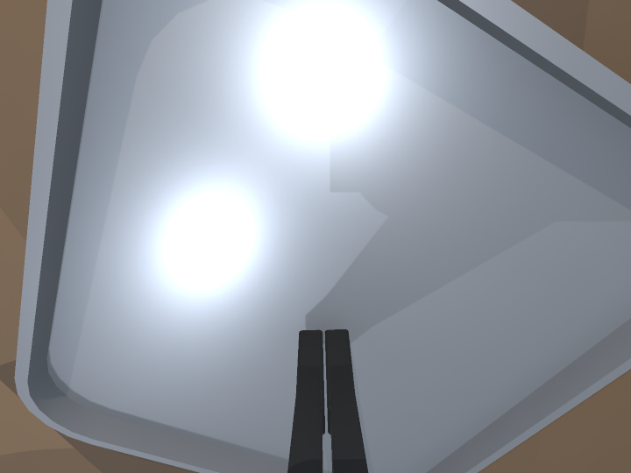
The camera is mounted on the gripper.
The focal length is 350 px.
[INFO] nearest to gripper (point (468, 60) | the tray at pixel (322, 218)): the tray
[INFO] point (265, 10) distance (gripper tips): 10 cm
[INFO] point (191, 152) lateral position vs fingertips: left: 4 cm
